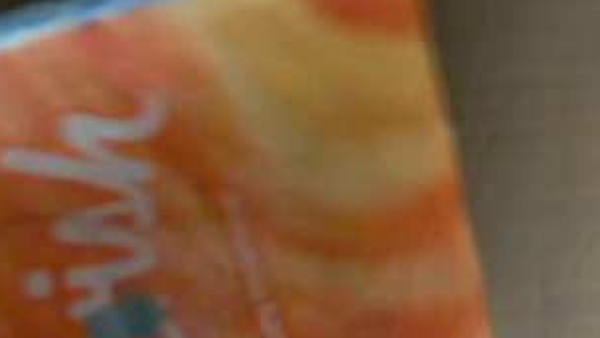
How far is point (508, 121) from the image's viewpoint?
92 millimetres

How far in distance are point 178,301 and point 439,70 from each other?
49 millimetres

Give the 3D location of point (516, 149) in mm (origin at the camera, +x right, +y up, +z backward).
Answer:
(31, 3, -94)

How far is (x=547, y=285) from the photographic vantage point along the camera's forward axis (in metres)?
0.10

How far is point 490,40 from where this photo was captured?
0.290 feet

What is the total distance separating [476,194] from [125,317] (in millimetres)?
56

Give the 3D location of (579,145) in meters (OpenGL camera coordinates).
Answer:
(0.041, 0.003, -0.096)

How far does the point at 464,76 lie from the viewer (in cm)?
8.9

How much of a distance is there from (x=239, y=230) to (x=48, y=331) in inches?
0.76

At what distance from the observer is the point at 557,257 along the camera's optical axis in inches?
3.94

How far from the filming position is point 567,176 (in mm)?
97

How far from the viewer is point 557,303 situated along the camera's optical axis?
0.10 m

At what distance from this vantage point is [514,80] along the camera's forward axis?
9.1cm

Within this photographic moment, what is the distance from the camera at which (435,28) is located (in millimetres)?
86

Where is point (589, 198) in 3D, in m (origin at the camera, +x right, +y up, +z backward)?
(0.044, -0.005, -0.099)

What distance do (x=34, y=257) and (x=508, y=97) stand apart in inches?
2.61
